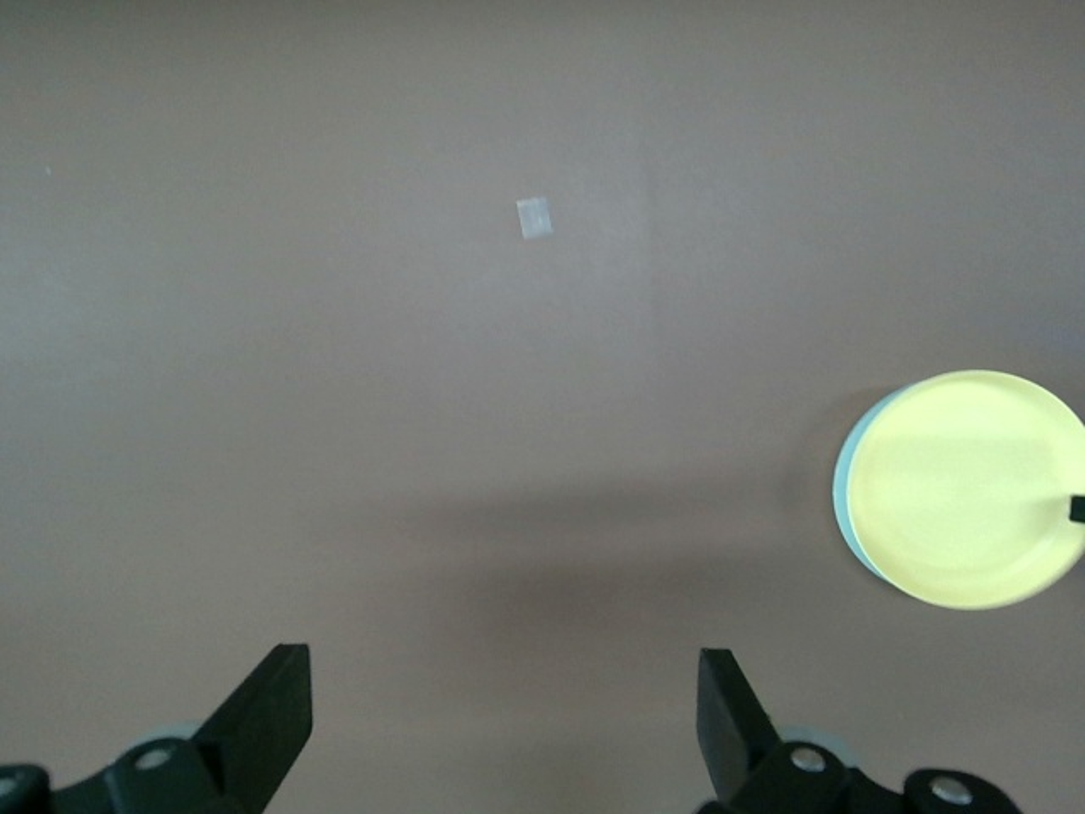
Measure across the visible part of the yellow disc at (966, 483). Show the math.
True span ≈ 19.3 cm
Endpoints: (966, 372), (966, 607)
Apparent span = 607 − 372 = 235 px
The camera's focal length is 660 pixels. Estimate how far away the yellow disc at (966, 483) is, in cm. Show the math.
Distance = focal length × true span ÷ apparent span = 660 × 19.3 ÷ 235 = 54.2 cm
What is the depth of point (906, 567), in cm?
53.2
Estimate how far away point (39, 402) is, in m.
0.578
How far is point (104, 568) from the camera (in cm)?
59.5
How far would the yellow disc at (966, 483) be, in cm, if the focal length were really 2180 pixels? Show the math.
Distance = focal length × true span ÷ apparent span = 2180 × 19.3 ÷ 235 = 179.0 cm
